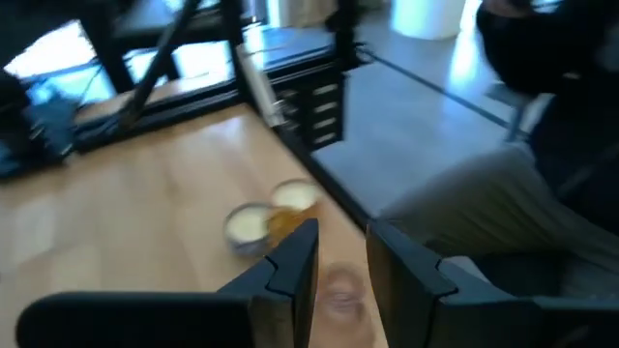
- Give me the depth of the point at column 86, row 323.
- 0.04m
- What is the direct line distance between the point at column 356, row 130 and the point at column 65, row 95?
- 1.56m
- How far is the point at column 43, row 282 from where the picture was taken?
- 0.35m
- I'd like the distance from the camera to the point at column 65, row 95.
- 0.61m
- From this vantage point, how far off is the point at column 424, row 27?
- 3.02m
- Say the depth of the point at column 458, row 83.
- 2.39m
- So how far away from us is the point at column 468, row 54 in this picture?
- 2.79m
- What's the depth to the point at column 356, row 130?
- 1.97m
